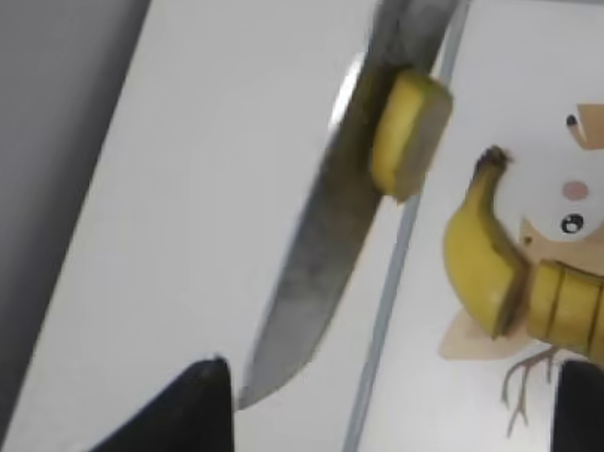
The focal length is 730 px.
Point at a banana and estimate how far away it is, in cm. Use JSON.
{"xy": [486, 269], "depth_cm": 35.4}
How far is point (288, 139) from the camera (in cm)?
46.4
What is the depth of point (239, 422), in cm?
43.0
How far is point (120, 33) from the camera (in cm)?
55.8
